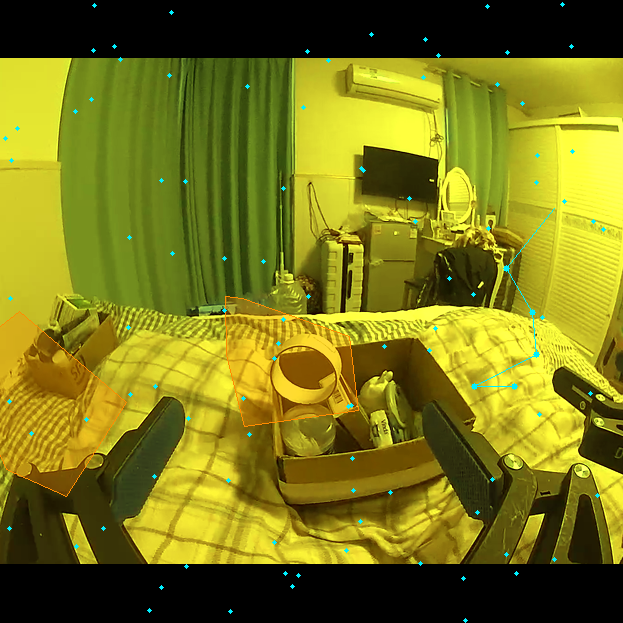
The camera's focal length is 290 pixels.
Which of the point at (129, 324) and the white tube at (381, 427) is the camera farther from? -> the point at (129, 324)
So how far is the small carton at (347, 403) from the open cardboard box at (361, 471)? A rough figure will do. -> ~3 inches
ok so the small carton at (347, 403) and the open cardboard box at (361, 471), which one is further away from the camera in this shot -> the small carton
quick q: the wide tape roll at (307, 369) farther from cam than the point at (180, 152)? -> no
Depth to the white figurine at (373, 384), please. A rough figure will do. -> ~16 inches
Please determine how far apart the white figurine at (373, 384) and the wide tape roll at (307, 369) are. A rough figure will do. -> ~4 inches
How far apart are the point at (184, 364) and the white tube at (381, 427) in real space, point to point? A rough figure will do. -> ~12 inches
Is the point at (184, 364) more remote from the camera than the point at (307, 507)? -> yes
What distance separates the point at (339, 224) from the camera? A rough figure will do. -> ~93 inches
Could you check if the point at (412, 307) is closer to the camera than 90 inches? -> yes
